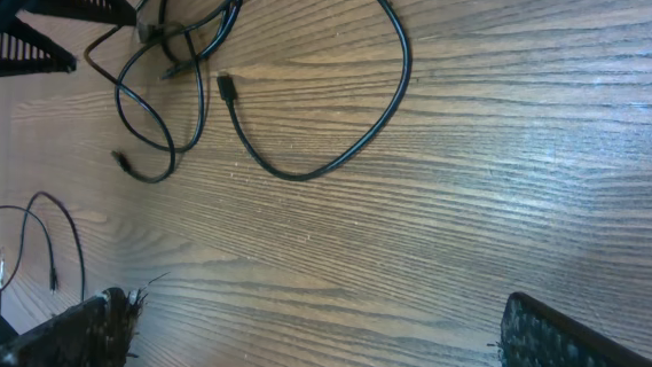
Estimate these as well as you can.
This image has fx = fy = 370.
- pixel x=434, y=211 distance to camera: 22.0 cm.
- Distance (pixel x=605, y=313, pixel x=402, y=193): 11.4 cm.
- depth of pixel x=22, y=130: 68.9 cm.
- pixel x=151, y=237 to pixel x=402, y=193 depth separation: 17.5 cm.
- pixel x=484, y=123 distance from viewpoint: 20.3 cm.
